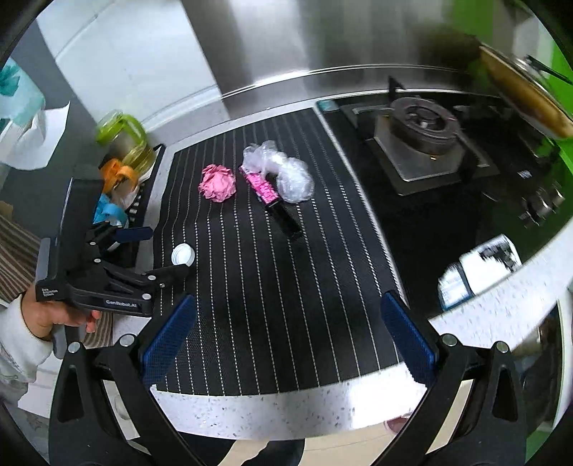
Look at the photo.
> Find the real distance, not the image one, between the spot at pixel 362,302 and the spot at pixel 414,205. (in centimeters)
About 13.4 centimeters.
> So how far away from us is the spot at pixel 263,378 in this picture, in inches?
Around 7.3 inches.
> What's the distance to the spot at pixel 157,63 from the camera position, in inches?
Maybe 10.7 inches.
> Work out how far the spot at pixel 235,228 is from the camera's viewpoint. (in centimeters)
27.7 centimeters or so.
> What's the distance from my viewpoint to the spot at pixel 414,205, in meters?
It's 0.236 meters away.
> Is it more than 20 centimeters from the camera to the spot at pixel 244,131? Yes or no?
yes
